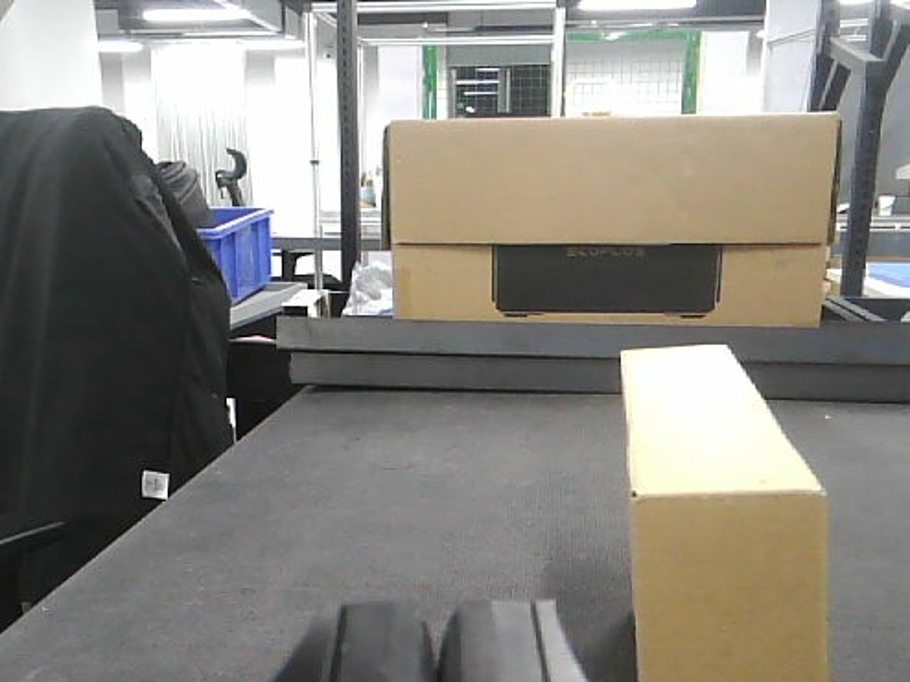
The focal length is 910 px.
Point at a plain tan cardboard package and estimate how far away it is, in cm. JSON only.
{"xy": [726, 502], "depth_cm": 25.8}
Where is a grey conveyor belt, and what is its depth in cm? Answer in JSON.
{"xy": [428, 498], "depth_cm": 68.1}
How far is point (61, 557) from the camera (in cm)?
103.4
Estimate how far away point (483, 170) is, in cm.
94.7
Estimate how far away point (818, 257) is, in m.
0.94
